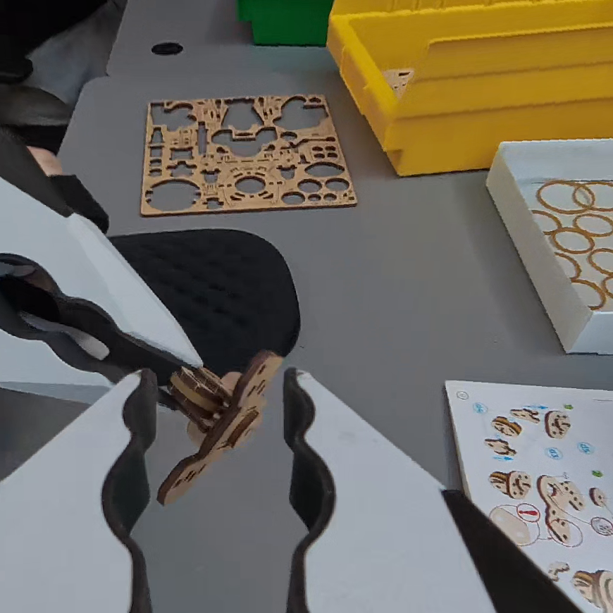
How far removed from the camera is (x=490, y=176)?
49.4 cm

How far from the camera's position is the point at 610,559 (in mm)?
256

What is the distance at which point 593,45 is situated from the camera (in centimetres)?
46.0

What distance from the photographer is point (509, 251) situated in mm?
440

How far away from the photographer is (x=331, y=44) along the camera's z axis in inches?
23.49

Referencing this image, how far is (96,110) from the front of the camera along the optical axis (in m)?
0.569

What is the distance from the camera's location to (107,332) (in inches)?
9.62

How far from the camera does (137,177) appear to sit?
1.593 feet

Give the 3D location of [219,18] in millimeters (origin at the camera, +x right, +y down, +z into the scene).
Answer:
(-117, -336, 773)

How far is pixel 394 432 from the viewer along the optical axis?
31.2 cm
